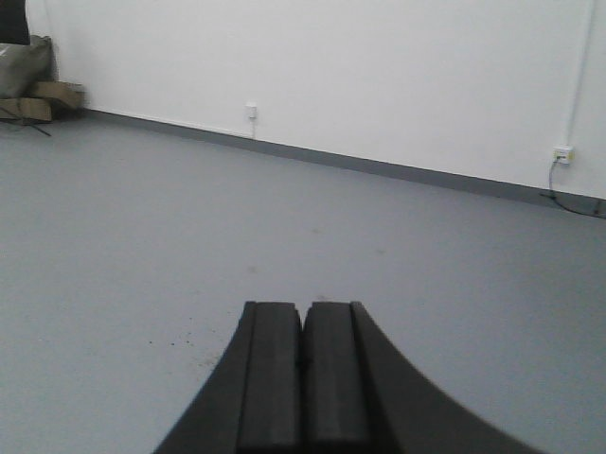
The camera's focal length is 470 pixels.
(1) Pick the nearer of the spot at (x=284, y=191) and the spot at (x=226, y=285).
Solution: the spot at (x=226, y=285)
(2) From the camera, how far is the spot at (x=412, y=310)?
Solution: 1.65 m
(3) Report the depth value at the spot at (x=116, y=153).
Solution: 3.55 m
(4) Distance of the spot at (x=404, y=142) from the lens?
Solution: 2.85 m
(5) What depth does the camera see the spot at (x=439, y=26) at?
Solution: 2.52 m
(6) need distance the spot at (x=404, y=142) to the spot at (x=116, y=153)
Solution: 2.13 m
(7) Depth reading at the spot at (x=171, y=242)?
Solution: 2.16 m
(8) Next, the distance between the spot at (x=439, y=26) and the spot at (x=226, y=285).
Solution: 1.77 m
